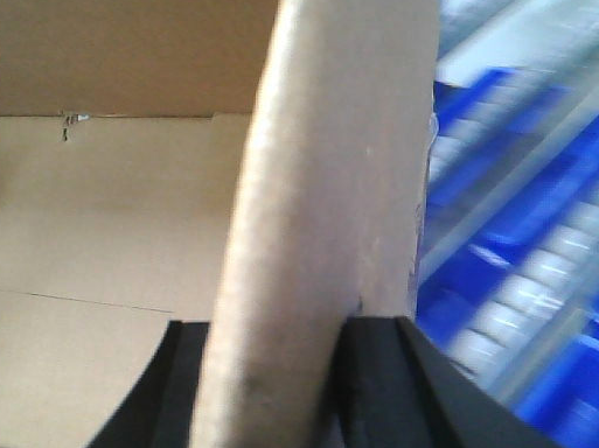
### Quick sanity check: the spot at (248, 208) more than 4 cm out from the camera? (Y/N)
Y

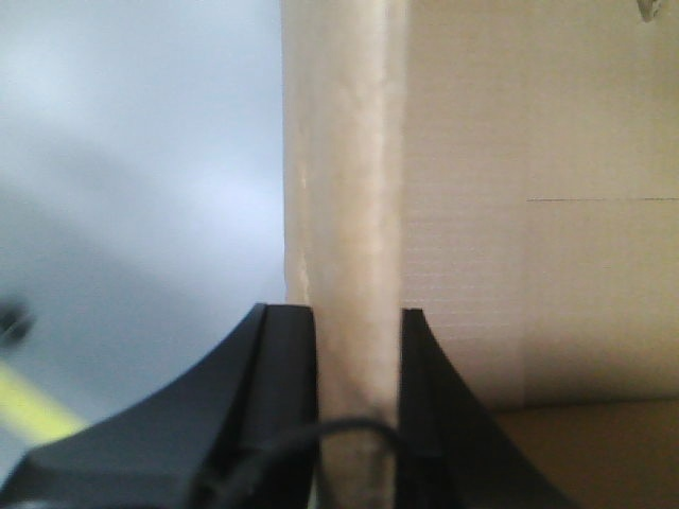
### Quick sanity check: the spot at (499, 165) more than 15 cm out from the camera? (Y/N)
Y

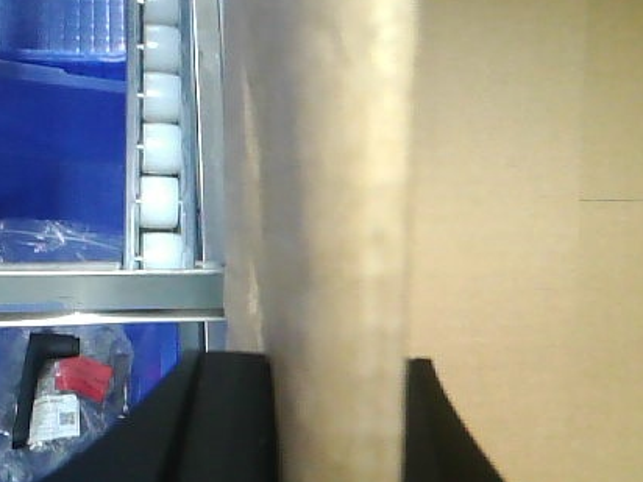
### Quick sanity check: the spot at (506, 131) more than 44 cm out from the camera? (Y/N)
N

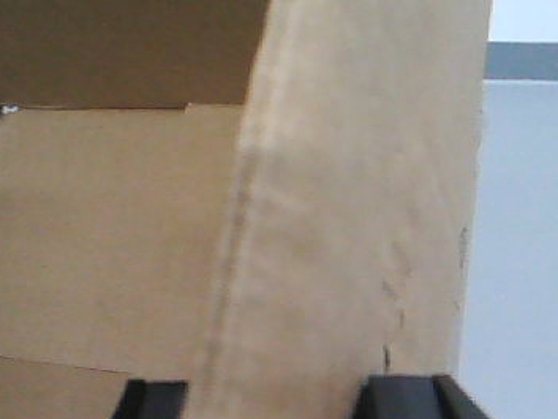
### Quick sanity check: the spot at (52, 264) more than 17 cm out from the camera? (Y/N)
Y

